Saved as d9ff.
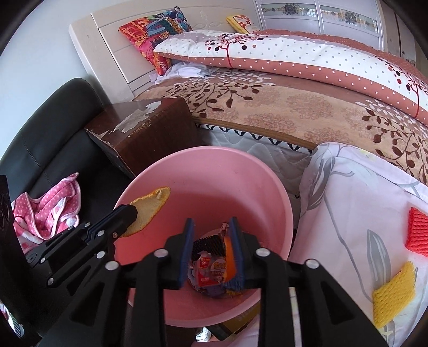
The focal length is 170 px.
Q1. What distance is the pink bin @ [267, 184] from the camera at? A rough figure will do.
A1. 18 centimeters

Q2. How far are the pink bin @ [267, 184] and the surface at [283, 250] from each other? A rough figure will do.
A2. 8 centimeters

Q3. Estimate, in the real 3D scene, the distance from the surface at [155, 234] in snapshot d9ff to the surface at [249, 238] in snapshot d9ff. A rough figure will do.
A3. 21 centimeters

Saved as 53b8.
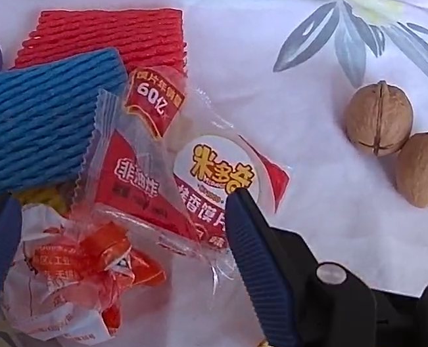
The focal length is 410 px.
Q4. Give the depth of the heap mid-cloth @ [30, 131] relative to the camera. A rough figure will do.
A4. 15 centimeters

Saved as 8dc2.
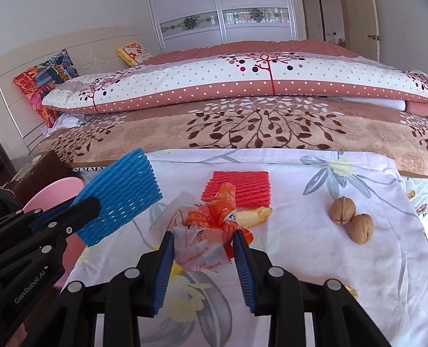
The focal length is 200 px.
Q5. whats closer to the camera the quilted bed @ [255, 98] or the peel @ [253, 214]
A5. the peel

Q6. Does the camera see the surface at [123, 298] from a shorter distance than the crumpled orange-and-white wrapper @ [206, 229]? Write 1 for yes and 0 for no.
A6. 1

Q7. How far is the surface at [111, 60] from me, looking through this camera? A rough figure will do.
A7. 127 centimeters

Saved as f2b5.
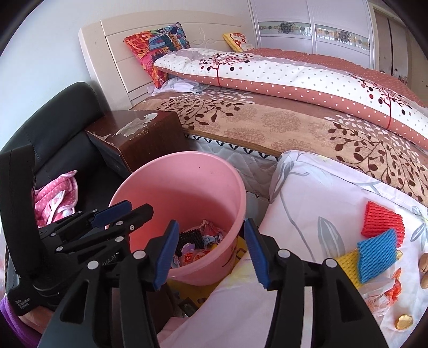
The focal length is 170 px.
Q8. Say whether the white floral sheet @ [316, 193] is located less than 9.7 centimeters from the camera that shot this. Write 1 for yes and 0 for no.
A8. 0

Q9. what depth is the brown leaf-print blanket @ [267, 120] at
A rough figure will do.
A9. 38 centimeters

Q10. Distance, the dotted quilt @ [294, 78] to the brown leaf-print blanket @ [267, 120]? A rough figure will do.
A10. 20 centimeters

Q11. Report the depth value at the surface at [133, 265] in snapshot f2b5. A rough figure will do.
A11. 7 centimeters

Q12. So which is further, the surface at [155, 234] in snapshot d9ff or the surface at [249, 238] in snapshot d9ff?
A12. the surface at [155, 234] in snapshot d9ff

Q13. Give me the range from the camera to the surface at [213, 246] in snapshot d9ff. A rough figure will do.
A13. 34 centimeters

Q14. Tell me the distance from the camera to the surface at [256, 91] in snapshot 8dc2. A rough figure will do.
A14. 51 centimeters

